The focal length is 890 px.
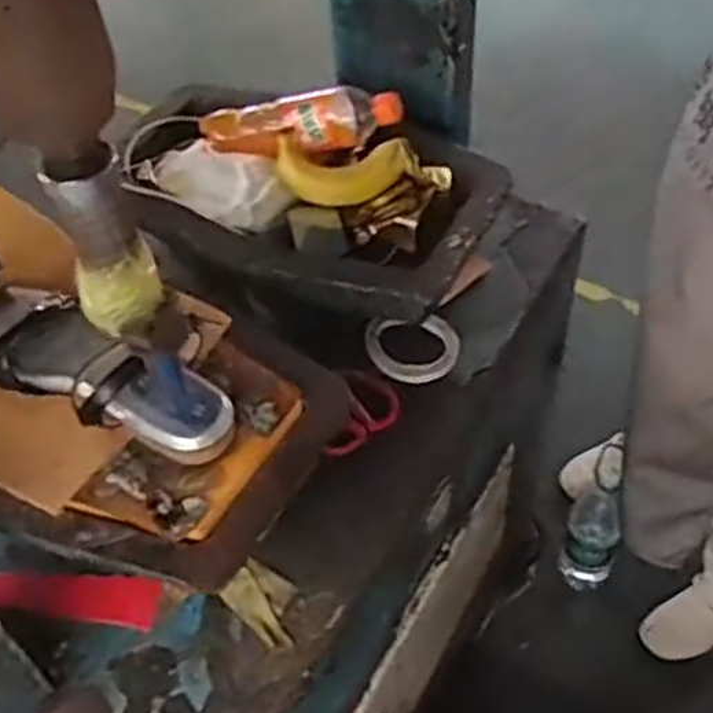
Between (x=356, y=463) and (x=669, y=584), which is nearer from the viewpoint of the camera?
(x=356, y=463)

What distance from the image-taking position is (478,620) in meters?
1.557

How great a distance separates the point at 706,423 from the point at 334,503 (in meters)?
0.524

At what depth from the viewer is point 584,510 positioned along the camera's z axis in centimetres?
152.4

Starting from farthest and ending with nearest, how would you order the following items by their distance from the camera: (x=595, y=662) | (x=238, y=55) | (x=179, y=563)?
(x=238, y=55) > (x=595, y=662) > (x=179, y=563)

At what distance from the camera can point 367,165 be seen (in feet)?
3.197

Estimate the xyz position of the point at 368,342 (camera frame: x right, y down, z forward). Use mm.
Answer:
(14, -15, 1001)

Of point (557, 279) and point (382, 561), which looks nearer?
point (382, 561)

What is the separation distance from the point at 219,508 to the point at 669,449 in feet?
2.398

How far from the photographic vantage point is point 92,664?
794 millimetres

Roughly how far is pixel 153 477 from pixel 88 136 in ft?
0.957

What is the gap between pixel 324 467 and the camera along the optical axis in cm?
91.2

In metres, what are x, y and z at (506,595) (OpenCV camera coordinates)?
(0.266, 0.425, 1.568)

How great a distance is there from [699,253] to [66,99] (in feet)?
2.400

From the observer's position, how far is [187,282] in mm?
1010

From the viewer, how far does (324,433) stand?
0.918 m

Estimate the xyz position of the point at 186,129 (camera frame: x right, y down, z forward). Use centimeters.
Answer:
(-19.6, -26.1, 104.5)

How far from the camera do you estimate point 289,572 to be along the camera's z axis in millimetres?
869

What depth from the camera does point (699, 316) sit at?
1028 millimetres

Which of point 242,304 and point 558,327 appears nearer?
point 242,304

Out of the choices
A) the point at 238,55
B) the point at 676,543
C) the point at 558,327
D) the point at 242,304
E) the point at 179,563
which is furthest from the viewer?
the point at 238,55

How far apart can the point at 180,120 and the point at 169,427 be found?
0.486 meters

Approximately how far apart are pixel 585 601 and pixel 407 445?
83.0 cm
